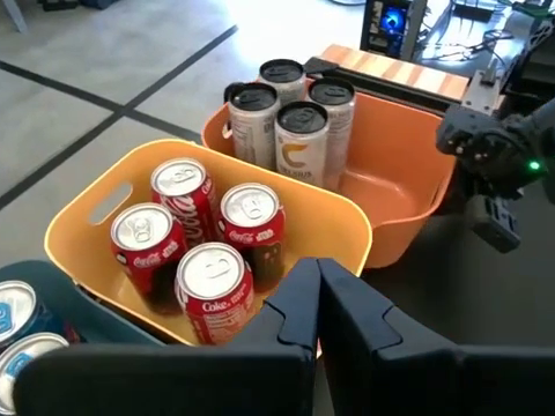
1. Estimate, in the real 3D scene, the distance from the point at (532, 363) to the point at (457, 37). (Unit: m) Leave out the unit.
2.95
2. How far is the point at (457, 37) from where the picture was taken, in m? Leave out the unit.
2.48
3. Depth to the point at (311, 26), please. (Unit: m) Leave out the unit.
2.86
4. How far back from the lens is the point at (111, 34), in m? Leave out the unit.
2.80
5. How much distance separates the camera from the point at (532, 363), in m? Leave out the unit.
0.03
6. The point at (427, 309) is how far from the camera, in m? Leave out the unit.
0.41
